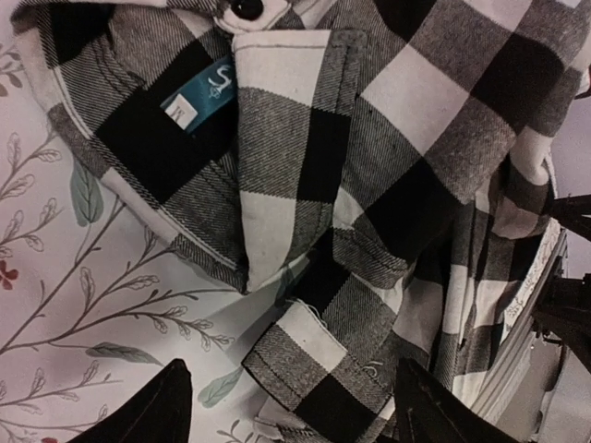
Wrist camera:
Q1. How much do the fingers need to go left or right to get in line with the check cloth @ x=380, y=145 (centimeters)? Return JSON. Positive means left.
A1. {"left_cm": -3.7}

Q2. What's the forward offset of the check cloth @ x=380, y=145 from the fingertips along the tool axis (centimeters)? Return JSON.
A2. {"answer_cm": 6.5}

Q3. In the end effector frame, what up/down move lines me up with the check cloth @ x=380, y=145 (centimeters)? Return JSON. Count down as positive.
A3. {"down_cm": -6.0}

